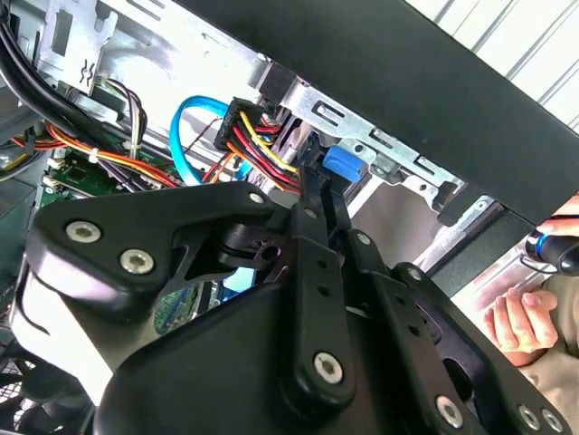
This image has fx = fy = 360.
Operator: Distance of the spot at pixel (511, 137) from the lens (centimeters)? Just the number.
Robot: 13.0
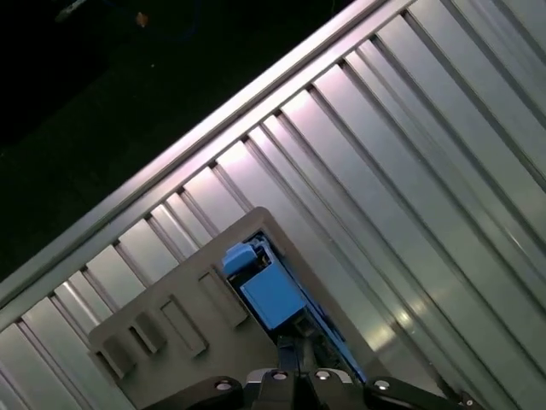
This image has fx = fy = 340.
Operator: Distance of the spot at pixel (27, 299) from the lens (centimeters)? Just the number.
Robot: 31.9
